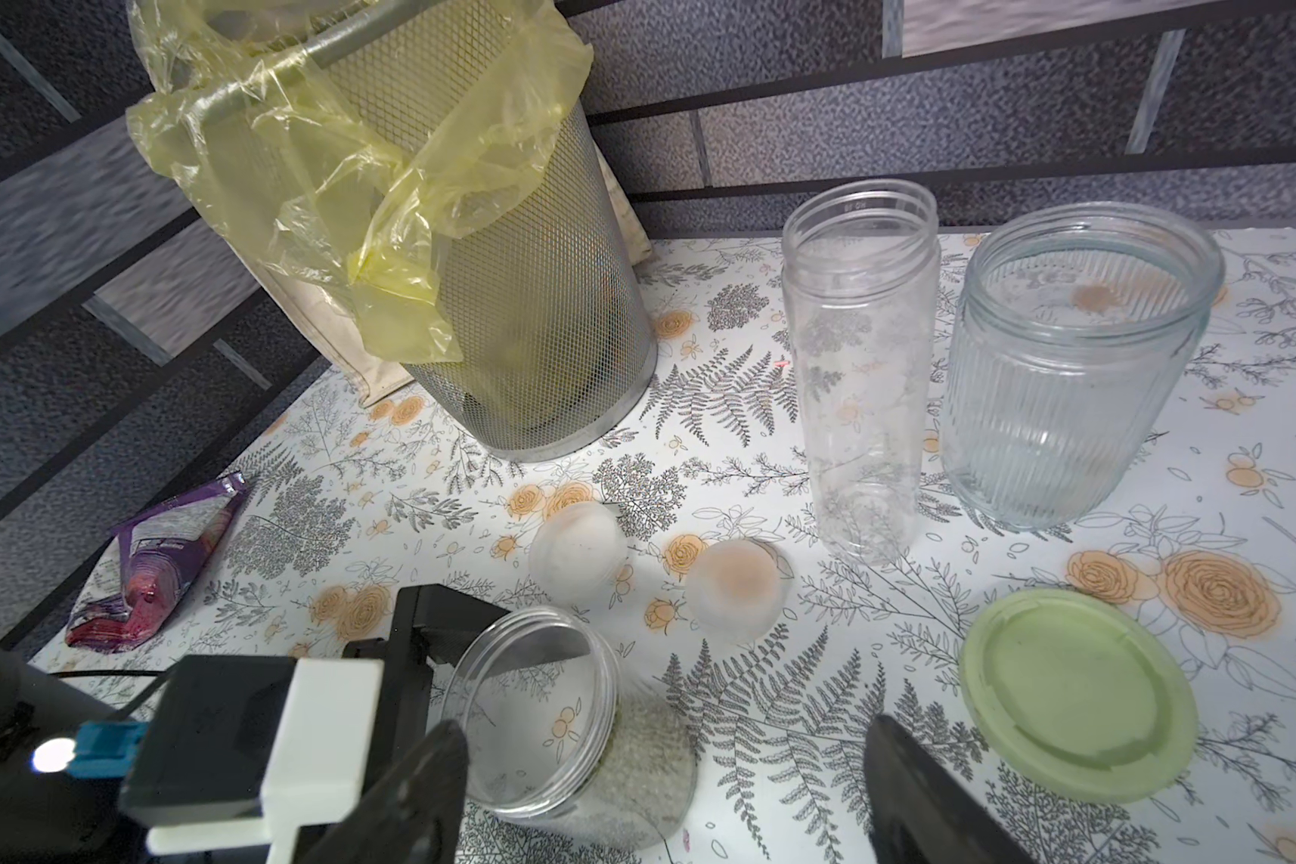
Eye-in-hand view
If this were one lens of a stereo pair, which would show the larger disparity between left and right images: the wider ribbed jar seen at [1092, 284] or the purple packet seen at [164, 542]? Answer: the wider ribbed jar
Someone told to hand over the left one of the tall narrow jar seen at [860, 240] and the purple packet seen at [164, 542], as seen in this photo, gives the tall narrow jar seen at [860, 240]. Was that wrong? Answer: yes
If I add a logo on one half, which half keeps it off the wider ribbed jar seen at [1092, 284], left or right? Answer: left
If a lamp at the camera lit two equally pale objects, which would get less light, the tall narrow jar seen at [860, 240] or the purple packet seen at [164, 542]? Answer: the purple packet
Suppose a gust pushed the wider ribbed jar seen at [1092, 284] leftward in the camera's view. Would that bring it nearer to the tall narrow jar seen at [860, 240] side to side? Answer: yes
